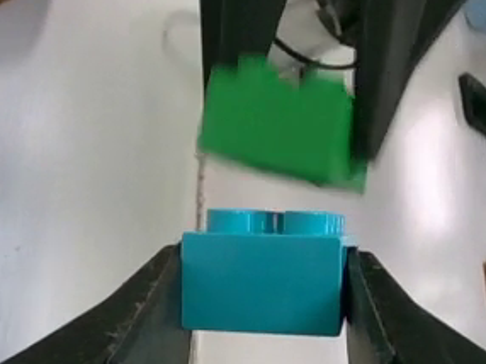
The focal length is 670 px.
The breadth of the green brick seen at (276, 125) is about 0.02 m.
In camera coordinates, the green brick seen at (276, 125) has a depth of 0.15 m.
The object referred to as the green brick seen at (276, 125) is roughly 0.03 m long.
